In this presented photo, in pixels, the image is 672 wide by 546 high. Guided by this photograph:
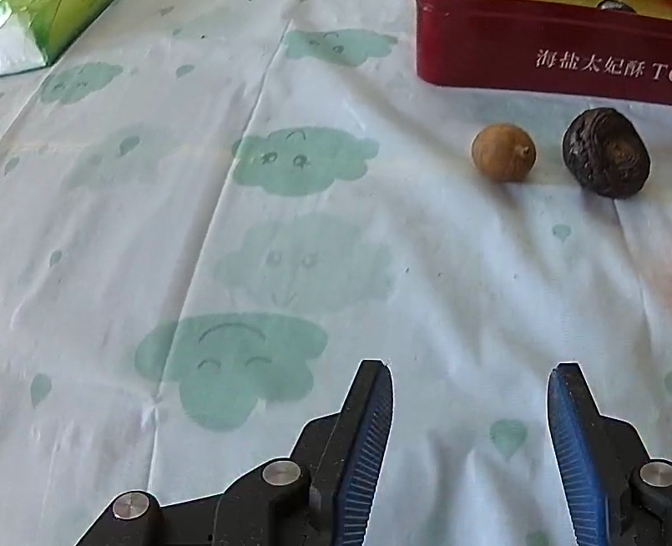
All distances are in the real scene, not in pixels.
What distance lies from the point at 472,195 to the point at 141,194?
14.9cm

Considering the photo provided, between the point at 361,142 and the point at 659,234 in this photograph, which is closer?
the point at 659,234

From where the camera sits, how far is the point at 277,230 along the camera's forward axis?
20.2cm

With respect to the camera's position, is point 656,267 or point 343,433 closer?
point 343,433

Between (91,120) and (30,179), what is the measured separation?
0.050 metres

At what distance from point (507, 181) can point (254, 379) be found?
0.126 m

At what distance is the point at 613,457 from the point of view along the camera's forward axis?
0.243ft

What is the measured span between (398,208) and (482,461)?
0.102 m

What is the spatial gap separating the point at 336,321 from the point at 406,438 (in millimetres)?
47

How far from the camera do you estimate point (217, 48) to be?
29.0 centimetres

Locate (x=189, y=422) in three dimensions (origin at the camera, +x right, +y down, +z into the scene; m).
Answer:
(-0.051, 0.049, 0.163)

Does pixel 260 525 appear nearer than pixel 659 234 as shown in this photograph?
Yes

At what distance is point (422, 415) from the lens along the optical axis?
15.3 centimetres

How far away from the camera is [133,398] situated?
170 mm

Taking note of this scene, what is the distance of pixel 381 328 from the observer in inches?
6.77

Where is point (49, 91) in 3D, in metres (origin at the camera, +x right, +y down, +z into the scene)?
(-0.205, -0.115, 0.299)

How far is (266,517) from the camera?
0.073 m

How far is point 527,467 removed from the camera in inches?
5.41

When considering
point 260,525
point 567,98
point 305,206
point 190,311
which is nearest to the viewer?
point 260,525

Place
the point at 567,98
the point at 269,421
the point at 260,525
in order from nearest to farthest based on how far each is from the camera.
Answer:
1. the point at 260,525
2. the point at 269,421
3. the point at 567,98

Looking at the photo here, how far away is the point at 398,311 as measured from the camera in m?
0.175

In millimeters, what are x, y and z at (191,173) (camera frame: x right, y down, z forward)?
(-68, -44, 229)

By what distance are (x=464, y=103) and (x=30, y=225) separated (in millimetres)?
227
